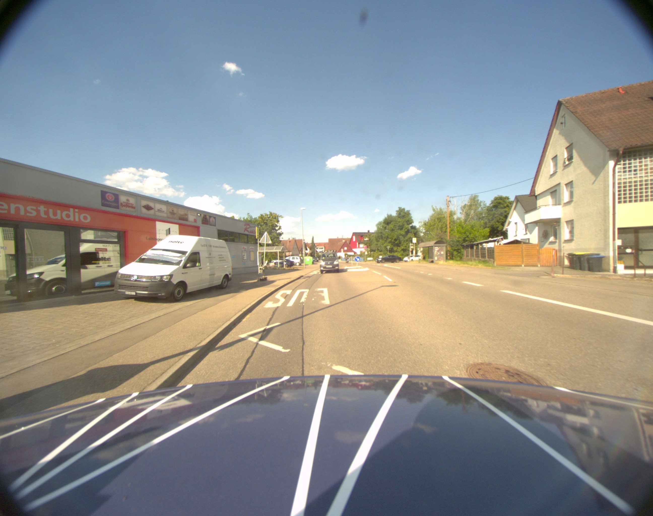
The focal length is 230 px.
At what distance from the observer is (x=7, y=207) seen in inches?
256

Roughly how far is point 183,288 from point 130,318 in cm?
208

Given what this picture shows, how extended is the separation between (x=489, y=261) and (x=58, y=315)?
2609 centimetres

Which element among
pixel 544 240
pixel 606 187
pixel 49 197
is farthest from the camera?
pixel 544 240

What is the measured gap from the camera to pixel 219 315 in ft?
21.6

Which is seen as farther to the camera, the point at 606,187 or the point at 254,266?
the point at 254,266

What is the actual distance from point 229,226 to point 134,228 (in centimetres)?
868

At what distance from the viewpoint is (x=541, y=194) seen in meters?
20.3

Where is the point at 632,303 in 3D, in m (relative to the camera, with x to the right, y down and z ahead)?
(8.06, 1.13, 6.07)

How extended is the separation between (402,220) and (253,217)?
113 feet

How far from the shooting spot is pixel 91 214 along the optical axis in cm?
838

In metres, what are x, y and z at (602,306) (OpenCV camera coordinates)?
(7.07, 1.19, 5.90)

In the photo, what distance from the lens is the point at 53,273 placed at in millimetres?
8661

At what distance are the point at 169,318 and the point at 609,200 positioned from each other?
70.0 feet

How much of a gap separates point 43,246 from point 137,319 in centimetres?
2975

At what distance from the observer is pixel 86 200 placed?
943 cm

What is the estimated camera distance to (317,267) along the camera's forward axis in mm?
32823

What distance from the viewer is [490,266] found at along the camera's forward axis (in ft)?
57.8

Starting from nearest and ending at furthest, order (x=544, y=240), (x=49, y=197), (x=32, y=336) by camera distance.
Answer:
1. (x=32, y=336)
2. (x=49, y=197)
3. (x=544, y=240)

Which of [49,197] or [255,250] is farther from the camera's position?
[255,250]

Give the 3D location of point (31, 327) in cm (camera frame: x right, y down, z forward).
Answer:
(-693, 155, 535)

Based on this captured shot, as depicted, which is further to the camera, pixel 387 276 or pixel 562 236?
pixel 562 236

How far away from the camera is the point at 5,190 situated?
7379 mm
